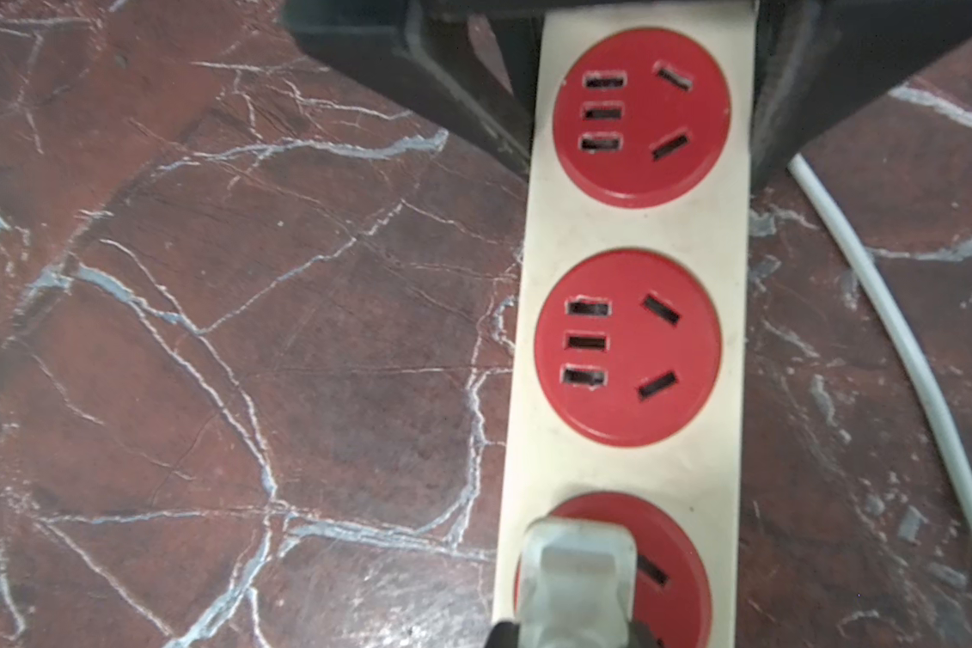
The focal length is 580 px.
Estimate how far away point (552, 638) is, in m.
0.078
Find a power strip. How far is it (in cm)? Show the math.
Location: (681, 473)
Endpoints: (511, 385), (742, 393)
Span in the image = √((742 - 511)² + (393 - 385)²) = 231 px
Real span ≈ 4.5 cm
Distance = focal length · real span / span in the image = 580 · 4.5 / 231 = 11.3 cm
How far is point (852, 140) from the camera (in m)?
0.146
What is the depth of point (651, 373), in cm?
11.1
